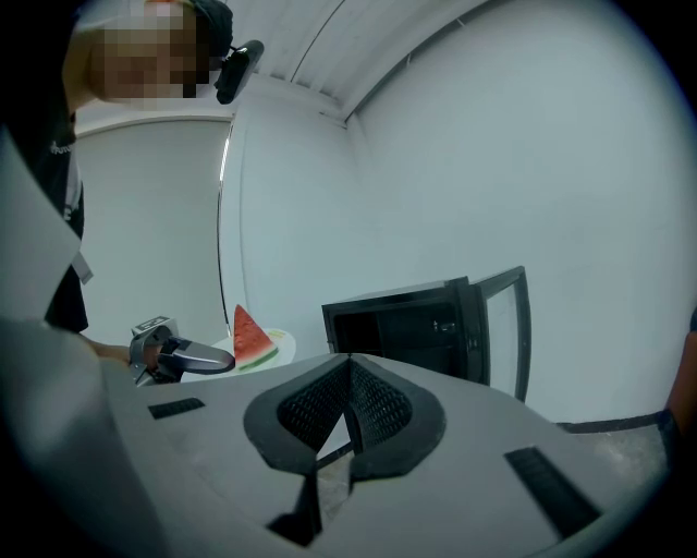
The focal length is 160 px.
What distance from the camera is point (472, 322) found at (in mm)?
265

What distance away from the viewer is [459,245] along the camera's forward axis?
31.54 inches

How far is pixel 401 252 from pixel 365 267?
0.265 meters

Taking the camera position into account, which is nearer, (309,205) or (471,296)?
(471,296)

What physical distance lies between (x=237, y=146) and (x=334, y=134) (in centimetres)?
87.3

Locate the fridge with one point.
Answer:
(414,327)

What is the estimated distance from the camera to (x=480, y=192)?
66.2 centimetres

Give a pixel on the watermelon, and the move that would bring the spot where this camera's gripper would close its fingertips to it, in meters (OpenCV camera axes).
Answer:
(251, 336), offset (-0.123, 0.026, 0.083)

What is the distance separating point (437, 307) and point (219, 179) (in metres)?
1.376

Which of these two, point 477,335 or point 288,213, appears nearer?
point 477,335

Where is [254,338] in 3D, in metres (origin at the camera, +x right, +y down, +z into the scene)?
(-0.126, 0.082, 0.191)

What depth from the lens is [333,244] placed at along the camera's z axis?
101.9cm

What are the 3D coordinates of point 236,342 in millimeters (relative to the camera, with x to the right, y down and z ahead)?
(-147, 86, 180)

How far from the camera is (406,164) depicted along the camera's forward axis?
951 millimetres

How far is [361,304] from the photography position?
0.442 m

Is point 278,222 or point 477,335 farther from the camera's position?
point 278,222

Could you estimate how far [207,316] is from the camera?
72.8 centimetres

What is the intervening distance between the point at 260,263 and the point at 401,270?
0.851 meters

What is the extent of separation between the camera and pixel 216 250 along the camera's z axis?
795 mm
